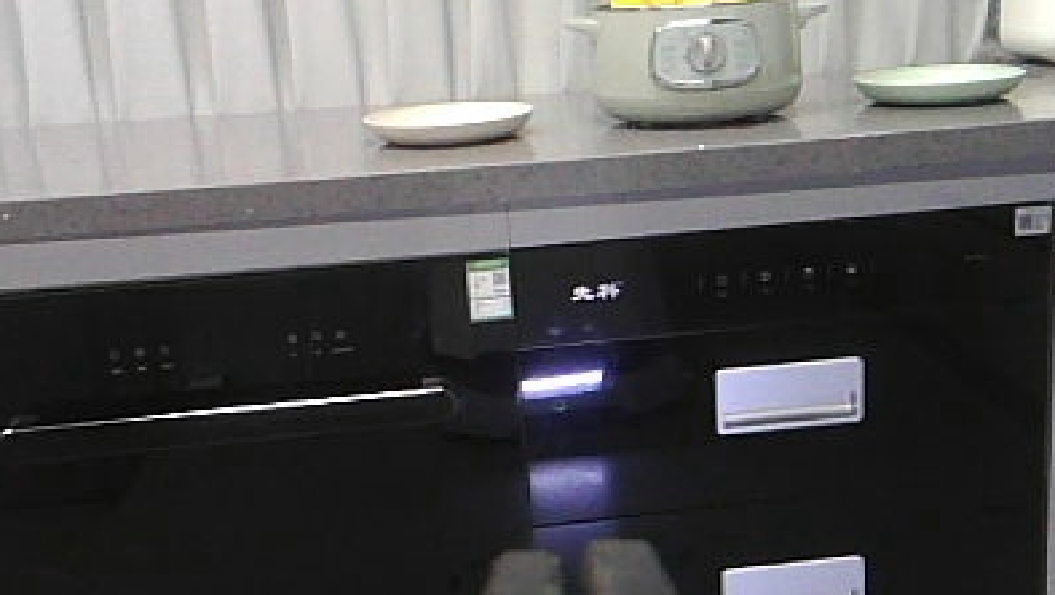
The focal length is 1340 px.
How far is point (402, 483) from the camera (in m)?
1.418
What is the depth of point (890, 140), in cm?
137.0
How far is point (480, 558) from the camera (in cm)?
145.3
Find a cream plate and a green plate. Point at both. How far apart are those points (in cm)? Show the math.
Cream plate: pixel (451, 121), depth ≈ 147.4 cm
Green plate: pixel (935, 87), depth ≈ 150.2 cm
Difference across the image ≈ 54.2 cm
Depth difference = 150.2 - 147.4 = 2.8 cm
Total distance = √(difference across the image² + depth difference²) = √(54.2² + 2.8²) = 54.3 cm
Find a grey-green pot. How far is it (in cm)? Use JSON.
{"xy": [692, 57], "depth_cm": 143.4}
